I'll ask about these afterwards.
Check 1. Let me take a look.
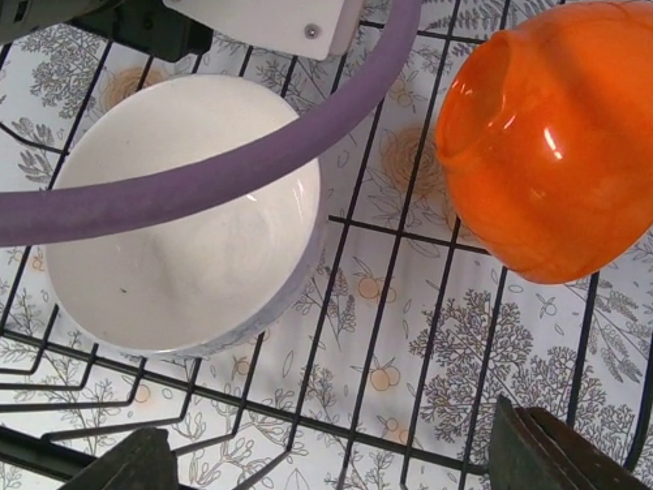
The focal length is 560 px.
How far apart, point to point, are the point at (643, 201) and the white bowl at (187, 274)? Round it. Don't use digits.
Nineteen centimetres
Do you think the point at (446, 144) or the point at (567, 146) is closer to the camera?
The point at (567, 146)
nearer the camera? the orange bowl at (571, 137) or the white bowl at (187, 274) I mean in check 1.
The orange bowl
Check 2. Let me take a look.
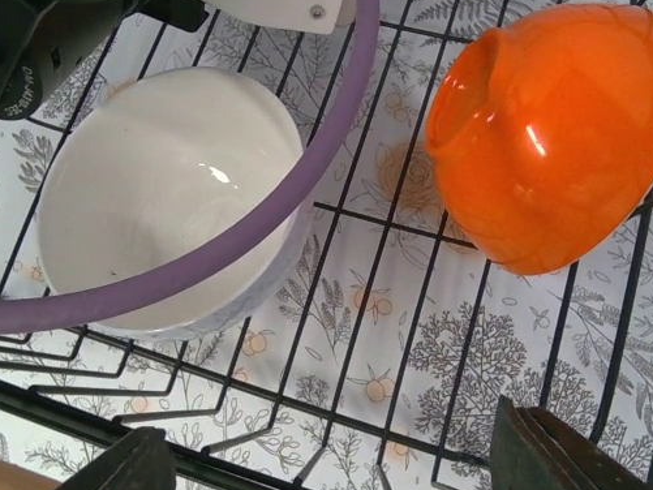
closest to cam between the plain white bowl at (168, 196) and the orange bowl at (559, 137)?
The orange bowl
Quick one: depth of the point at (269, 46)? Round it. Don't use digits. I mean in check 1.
Twenty-three centimetres
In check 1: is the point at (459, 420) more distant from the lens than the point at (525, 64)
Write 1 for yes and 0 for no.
1
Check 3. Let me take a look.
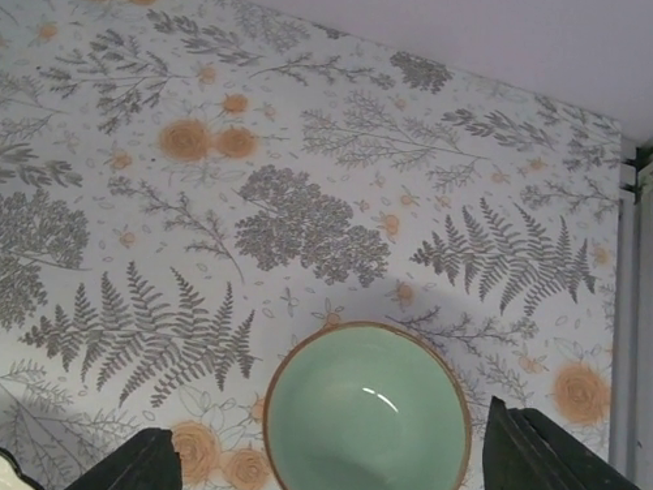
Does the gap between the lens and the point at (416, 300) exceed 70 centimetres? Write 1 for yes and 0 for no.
0
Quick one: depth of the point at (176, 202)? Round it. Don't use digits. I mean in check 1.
Nine centimetres
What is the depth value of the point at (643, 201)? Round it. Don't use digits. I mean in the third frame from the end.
Eighteen centimetres
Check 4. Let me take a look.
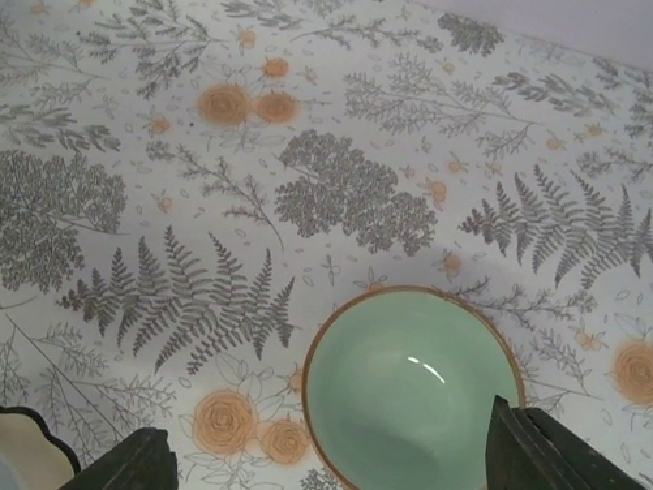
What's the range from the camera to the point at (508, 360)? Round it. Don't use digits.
Thirty-one centimetres
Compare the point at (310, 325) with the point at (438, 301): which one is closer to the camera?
The point at (438, 301)
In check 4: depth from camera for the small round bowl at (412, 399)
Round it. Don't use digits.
Thirty-four centimetres
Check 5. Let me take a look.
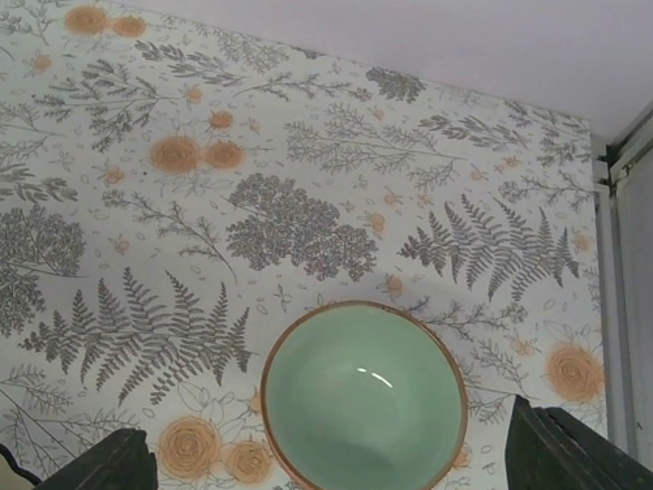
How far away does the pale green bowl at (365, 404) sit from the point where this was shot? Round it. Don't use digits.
Thirty-six centimetres
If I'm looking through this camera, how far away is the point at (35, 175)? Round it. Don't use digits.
Forty-four centimetres
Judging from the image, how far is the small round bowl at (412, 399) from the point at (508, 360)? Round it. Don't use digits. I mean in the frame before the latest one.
Six centimetres
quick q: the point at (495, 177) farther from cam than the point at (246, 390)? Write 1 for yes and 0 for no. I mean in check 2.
0
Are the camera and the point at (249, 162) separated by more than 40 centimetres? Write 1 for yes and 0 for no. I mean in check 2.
0
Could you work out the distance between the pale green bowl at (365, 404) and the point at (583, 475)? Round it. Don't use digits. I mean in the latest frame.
Thirty centimetres
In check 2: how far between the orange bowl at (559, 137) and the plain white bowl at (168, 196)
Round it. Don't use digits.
Seventeen centimetres
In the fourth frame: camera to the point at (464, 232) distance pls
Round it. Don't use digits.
Forty-two centimetres
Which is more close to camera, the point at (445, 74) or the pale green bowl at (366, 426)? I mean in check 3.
The pale green bowl at (366, 426)
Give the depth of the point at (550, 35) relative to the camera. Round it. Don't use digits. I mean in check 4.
Forty-nine centimetres
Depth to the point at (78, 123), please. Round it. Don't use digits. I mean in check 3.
Forty-four centimetres
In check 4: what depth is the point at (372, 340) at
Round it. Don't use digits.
Thirty-three centimetres
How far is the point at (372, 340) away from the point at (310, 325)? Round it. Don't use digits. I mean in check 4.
Six centimetres
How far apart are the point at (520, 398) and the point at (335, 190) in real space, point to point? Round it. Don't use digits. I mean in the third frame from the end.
Twenty-one centimetres
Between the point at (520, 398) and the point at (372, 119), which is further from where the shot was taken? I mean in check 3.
The point at (372, 119)
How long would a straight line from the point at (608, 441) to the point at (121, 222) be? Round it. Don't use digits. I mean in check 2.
Twenty-five centimetres
